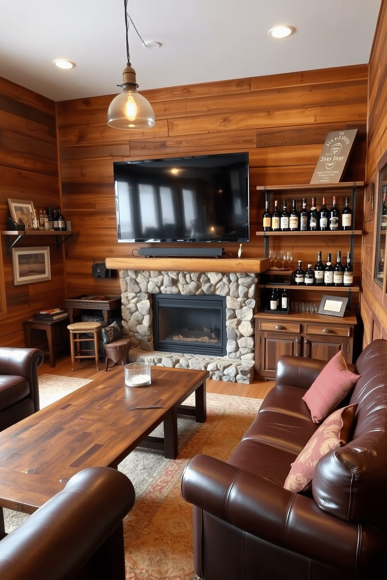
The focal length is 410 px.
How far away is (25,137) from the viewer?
4.45m

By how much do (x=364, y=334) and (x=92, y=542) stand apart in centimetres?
289

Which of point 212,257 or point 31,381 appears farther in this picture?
point 212,257

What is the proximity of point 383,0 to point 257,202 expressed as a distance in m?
1.95

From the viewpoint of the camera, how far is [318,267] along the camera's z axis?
4.01 meters

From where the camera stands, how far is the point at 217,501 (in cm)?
145

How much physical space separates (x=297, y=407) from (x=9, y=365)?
210 cm

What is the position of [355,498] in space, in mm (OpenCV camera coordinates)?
(472, 608, 1200)

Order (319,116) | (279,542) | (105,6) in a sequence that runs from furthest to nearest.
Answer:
(319,116)
(105,6)
(279,542)

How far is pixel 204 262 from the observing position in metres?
4.07

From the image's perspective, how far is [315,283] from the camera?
4.00 m

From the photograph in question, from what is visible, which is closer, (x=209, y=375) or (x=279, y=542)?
(x=279, y=542)

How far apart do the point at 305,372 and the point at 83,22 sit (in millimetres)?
2968

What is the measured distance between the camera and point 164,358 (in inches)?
172

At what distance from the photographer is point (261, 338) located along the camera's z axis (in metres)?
4.04

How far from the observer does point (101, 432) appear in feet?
6.96

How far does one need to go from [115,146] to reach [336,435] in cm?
417

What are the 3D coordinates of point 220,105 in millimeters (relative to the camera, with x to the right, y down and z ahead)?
(279, -1926, 4301)

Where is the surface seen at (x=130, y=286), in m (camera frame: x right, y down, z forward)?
(-0.70, -0.04, 4.58)

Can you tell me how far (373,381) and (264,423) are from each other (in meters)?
0.66

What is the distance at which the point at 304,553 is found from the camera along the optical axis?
1299 millimetres

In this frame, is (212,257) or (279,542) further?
(212,257)

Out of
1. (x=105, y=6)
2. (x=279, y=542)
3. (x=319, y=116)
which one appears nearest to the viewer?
(x=279, y=542)
